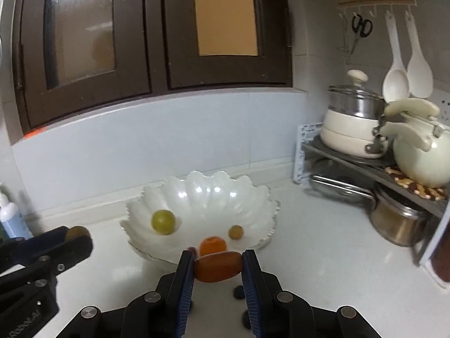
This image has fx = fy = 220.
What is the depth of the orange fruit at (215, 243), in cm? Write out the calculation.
Physical span ≈ 4.2 cm
Edge pixels: (199, 247), (225, 242)
Span in pixels = √((225 - 199)² + (247 - 242)²) = 26 px
Depth = focal length · physical span / span in pixels = 220 · 4.2 / 26 = 35.5 cm
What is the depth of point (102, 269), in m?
0.346
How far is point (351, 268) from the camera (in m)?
0.312
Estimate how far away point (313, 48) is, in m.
0.446
